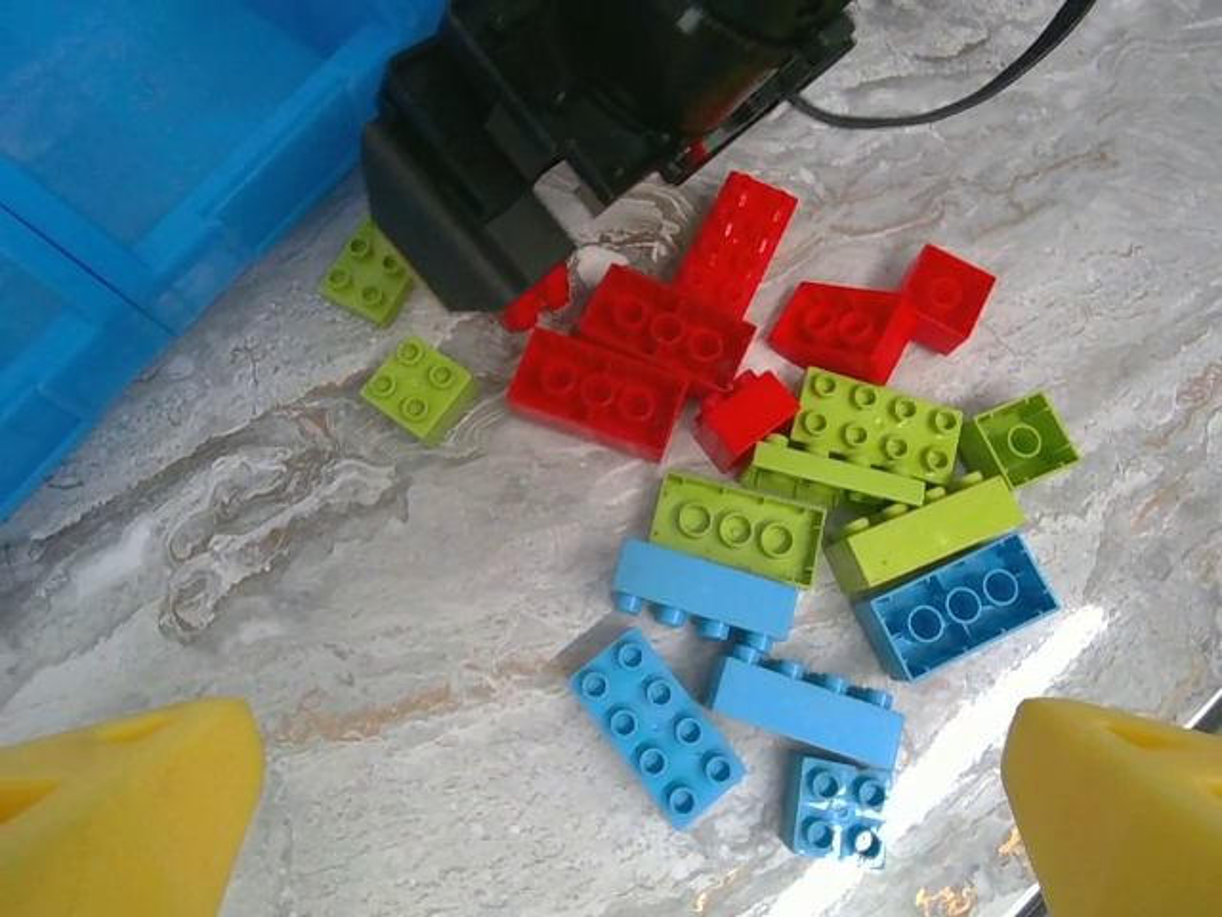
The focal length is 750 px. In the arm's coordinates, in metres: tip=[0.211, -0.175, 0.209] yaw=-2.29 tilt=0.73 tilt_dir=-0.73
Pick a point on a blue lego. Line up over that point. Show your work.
Blue lego: at (749, 606)
Where the gripper would land: (624, 701)
Gap right in the picture ≈ 0.043 m
Gap up in the picture ≈ 0.033 m
Picture right, in the arm's axes = (cos(yaw), sin(yaw)) = (cos(-2.29), sin(-2.29)) = (-0.659, -0.752)
Picture up, in the arm's axes = (-sin(yaw), cos(yaw)) = (0.752, -0.659)
Move = gap right × picture right + gap up × picture up = 0.043 × (-0.659, -0.752) + 0.033 × (0.752, -0.659) = (-0.004, -0.054) m
Goal = tip + move = (0.211, -0.175) + (-0.004, -0.054) = (0.207, -0.229) m
Length of the move = √((-0.004)² + (-0.054)²) = 0.054 m
Lined up already (within 0.02 m)? 0.054 ≥ 0.02, so no
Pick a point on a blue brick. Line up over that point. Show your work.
Blue brick: at (659, 730)
Where the gripper would land: (624, 701)
Gap right in the picture ≈ 0.012 m
Gap up in the picture ≈ -0.009 m
Picture right, in the arm's axes = (cos(yaw), sin(yaw)) = (cos(-2.29), sin(-2.29)) = (-0.659, -0.752)
Picture up, in the arm's axes = (-sin(yaw), cos(yaw)) = (0.752, -0.659)
Move = gap right × picture right + gap up × picture up = 0.012 × (-0.659, -0.752) + (-0.009) × (0.752, -0.659) = (-0.015, -0.003) m
Goal = tip + move = (0.211, -0.175) + (-0.015, -0.003) = (0.196, -0.178) m
Length of the move = √((-0.015)² + (-0.003)²) = 0.015 m
Lined up already (within 0.02 m)? 0.015 < 0.02, so yes
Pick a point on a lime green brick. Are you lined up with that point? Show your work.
Lime green brick: at (766, 535)
Where the gripper would land: (624, 701)
Gap right in the picture ≈ 0.055 m
Gap up in the picture ≈ 0.062 m
Picture right, in the arm's axes = (cos(yaw), sin(yaw)) = (cos(-2.29), sin(-2.29)) = (-0.659, -0.752)
Picture up, in the arm's axes = (-sin(yaw), cos(yaw)) = (0.752, -0.659)
Move = gap right × picture right + gap up × picture up = 0.055 × (-0.659, -0.752) + 0.062 × (0.752, -0.659) = (0.010, -0.082) m
Goal = tip + move = (0.211, -0.175) + (0.010, -0.082) = (0.221, -0.257) m
Length of the move = √(0.010² + (-0.082)²) = 0.083 m
Lined up (within 0.02 m)? 0.083 ≥ 0.02, so no
